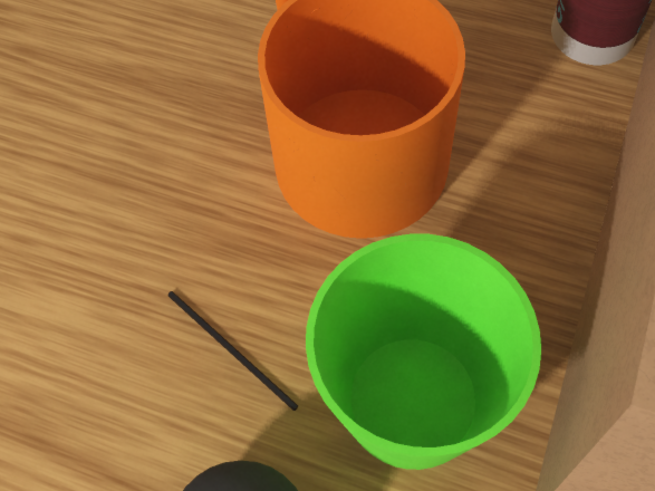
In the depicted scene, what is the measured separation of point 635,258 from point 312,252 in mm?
179

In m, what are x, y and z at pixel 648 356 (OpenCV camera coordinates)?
(0.085, 0.029, 0.248)

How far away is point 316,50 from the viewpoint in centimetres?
45.0

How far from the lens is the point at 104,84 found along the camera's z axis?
502 millimetres

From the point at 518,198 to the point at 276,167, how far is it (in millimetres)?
121

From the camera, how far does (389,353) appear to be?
425 mm

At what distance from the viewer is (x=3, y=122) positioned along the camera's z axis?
493 mm

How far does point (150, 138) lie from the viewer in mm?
485

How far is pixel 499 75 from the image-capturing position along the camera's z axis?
1.624 ft

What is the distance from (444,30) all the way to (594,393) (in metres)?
0.177

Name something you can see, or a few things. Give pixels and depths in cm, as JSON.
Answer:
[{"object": "cup", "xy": [422, 348], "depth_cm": 42.5}, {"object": "mug", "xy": [360, 86], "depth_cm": 48.7}]

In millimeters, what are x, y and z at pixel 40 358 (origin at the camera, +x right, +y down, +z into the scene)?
(-134, 53, 434)

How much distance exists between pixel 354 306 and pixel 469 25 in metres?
0.205

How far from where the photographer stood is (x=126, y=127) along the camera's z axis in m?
0.489

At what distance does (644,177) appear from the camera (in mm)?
349
